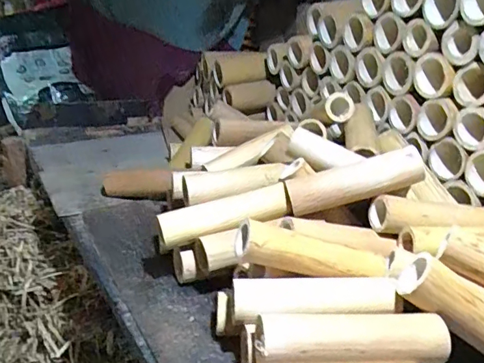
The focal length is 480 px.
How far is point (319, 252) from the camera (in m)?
0.518
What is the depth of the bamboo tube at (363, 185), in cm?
64.5
